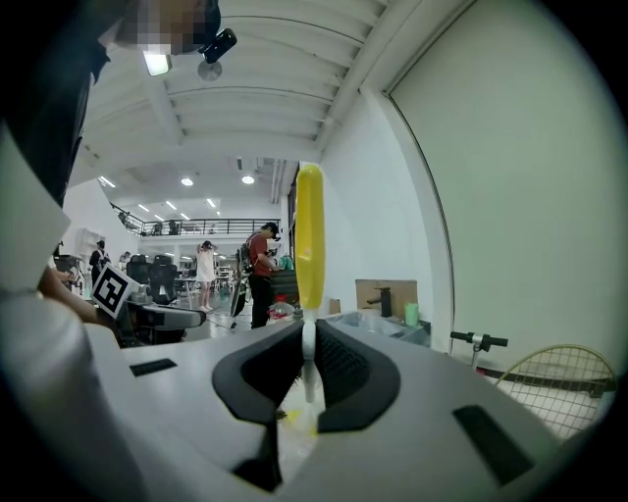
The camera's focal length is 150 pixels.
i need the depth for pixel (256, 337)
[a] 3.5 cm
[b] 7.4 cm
b
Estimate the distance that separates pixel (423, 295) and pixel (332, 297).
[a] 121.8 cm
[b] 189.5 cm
a
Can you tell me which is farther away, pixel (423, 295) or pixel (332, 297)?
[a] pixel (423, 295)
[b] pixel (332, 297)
b
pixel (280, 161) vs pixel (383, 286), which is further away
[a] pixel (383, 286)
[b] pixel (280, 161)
b
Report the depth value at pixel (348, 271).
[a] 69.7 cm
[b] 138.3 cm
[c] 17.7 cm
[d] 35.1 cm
b
